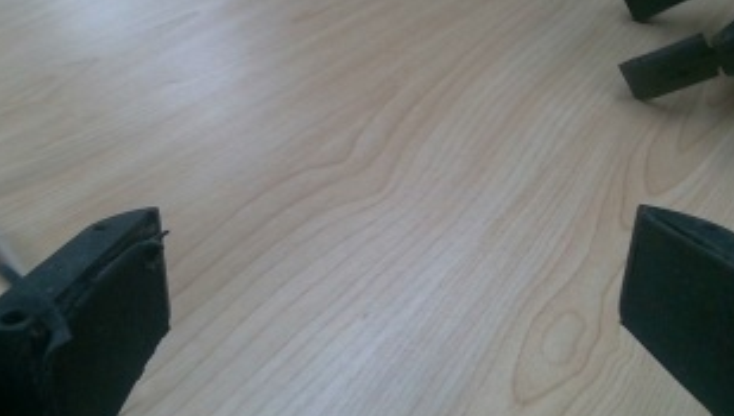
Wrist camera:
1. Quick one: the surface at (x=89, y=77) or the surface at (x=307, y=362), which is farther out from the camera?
surface at (x=89, y=77)
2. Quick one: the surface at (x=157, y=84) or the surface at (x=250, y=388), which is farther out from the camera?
surface at (x=157, y=84)
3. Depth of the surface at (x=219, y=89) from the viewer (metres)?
0.275
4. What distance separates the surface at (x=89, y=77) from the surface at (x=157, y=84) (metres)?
0.040
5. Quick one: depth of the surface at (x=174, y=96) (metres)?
0.269
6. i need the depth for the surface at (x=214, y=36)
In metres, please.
0.307
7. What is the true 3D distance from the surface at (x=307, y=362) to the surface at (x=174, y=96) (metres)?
0.166
